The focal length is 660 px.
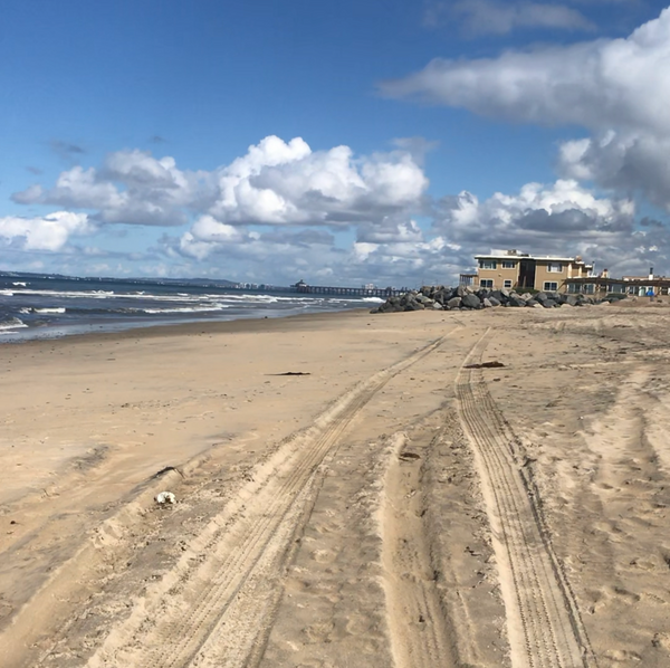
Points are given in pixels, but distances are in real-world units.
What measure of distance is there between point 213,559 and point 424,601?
1.48 m

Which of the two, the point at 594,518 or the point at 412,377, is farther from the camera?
the point at 412,377

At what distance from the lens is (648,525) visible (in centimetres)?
484

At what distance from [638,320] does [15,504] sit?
85.8ft

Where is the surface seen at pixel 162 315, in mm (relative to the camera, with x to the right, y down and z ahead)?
(-10834, -1157, 41500)

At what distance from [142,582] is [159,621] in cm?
48

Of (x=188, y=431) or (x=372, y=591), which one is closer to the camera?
(x=372, y=591)

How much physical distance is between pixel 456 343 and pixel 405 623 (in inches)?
639

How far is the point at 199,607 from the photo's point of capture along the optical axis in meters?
3.84

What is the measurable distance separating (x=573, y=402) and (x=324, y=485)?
4698 millimetres

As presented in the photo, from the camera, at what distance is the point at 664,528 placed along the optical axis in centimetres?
476

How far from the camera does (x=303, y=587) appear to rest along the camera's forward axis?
4.05 meters

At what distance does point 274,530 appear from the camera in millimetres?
5000

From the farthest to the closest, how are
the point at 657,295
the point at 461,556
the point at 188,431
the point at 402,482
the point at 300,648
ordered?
the point at 657,295, the point at 188,431, the point at 402,482, the point at 461,556, the point at 300,648

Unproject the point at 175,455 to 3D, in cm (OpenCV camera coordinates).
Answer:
(-174, 132, 721)

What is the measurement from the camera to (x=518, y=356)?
15.3 metres

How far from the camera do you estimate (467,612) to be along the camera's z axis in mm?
3717

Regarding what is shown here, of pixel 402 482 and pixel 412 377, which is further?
pixel 412 377

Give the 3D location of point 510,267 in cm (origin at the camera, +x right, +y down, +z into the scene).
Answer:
(1936, -731, 7275)

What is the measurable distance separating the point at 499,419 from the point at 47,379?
939 centimetres

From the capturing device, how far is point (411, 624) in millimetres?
3613

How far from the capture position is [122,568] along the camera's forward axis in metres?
4.34

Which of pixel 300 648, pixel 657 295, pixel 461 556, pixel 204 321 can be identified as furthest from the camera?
pixel 657 295
